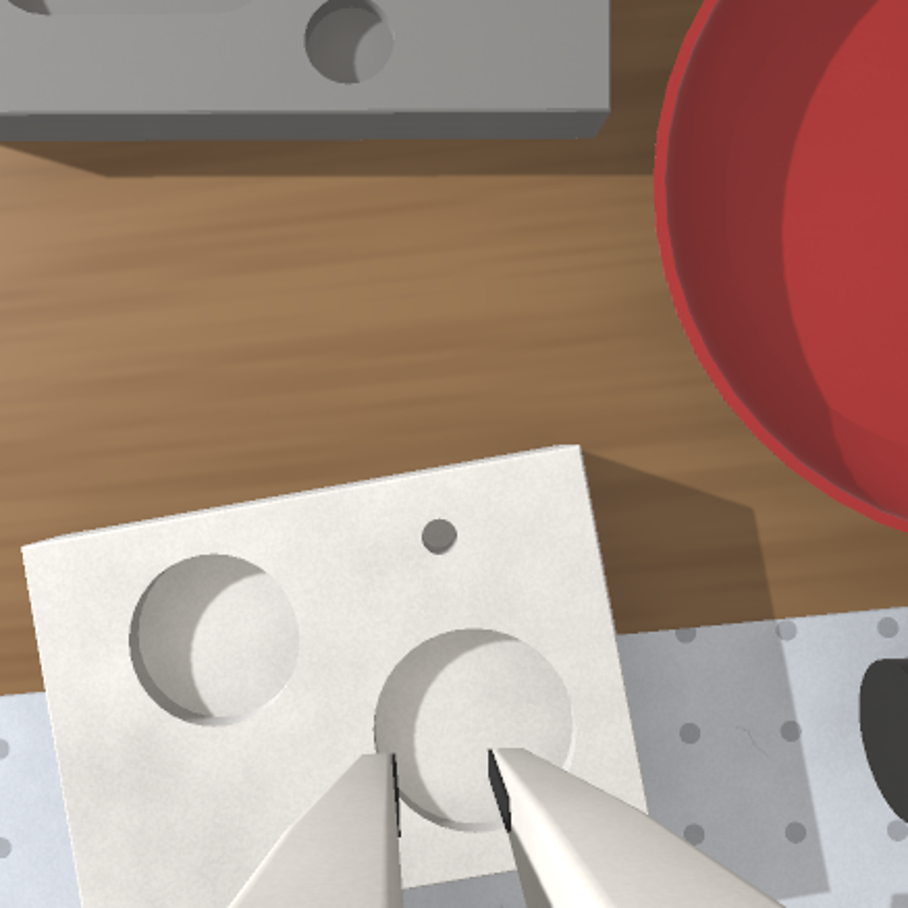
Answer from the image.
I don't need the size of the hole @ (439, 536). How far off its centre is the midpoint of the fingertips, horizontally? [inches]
1.3 inches
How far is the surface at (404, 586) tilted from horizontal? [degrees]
0°
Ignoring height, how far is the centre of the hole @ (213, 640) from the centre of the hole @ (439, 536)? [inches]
1.9 inches
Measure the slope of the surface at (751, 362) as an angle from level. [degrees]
30°
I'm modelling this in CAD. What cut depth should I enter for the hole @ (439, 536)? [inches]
0.5 inches
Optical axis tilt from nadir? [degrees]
3°
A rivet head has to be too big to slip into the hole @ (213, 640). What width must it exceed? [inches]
1.3 inches
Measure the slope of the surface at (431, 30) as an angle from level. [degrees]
0°
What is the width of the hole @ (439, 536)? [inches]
0.3 inches
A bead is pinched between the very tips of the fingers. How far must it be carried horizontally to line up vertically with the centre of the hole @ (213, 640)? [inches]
1.8 inches
